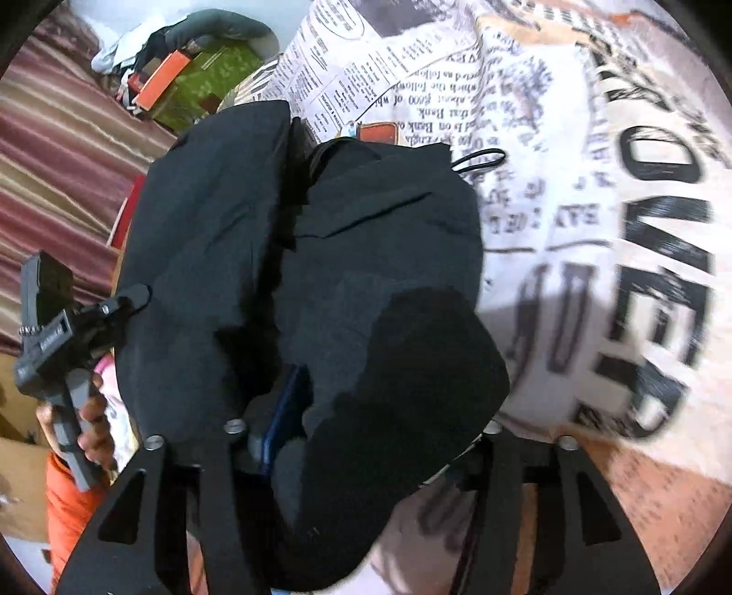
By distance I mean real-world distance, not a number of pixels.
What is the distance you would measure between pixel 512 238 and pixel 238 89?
0.864 meters

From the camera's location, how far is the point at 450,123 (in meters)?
0.144

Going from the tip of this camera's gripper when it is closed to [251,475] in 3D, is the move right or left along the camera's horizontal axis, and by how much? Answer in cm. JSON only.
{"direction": "left", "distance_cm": 3.0}

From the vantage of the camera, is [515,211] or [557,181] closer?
[557,181]

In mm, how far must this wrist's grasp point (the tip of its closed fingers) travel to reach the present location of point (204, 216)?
146

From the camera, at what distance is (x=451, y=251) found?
116 millimetres

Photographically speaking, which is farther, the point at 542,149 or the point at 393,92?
the point at 393,92

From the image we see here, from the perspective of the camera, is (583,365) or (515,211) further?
(515,211)

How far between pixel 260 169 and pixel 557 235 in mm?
175

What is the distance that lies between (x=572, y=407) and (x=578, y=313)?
1.30 inches

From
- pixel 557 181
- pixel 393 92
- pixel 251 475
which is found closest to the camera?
pixel 251 475

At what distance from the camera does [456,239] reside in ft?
0.384

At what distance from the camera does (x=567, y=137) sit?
0.266 ft

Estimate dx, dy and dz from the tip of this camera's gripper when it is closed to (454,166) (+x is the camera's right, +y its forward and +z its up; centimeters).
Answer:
(5.6, 1.4, 11.6)

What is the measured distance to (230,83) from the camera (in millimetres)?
883

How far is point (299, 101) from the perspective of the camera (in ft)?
0.675

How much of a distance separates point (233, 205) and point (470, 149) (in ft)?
0.493

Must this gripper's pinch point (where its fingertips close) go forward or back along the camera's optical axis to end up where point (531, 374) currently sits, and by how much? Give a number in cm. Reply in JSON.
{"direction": "back", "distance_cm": 3.9}

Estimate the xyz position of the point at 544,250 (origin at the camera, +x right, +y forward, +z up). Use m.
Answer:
(0.074, 0.092, 0.021)

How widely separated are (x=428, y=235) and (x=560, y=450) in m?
0.100

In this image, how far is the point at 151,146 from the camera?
3.304 feet

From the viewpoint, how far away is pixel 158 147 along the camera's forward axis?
1.038 meters

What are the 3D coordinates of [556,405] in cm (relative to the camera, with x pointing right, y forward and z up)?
(7.2, 7.8, -3.7)

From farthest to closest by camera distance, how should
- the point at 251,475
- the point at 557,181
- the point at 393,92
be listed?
the point at 393,92, the point at 557,181, the point at 251,475

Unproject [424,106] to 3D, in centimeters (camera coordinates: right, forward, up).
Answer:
(4.5, 15.0, 13.1)

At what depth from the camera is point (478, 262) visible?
11.6 centimetres

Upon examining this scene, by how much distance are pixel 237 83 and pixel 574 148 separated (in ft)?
4.633
